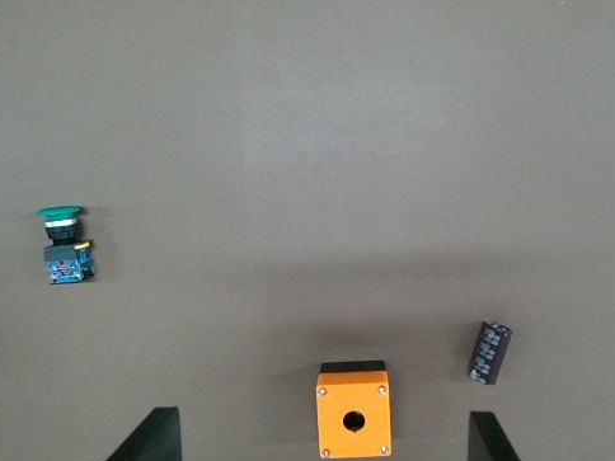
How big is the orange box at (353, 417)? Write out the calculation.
Actual span ≈ 9.5 cm
Opposite edges: (351, 361), (355, 457)
Apparent span = sqrt((355 - 351)^2 + (457 - 361)^2) = 96 px
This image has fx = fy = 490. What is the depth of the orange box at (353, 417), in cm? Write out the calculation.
Depth = focal length * actual span / apparent span = 490 * 9.5 / 96 = 48.5 cm
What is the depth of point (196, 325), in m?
0.54
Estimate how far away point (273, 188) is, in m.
0.51
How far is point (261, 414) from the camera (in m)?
0.55
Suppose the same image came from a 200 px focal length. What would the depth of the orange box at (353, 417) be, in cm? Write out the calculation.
Depth = focal length * actual span / apparent span = 200 * 9.5 / 96 = 19.8 cm
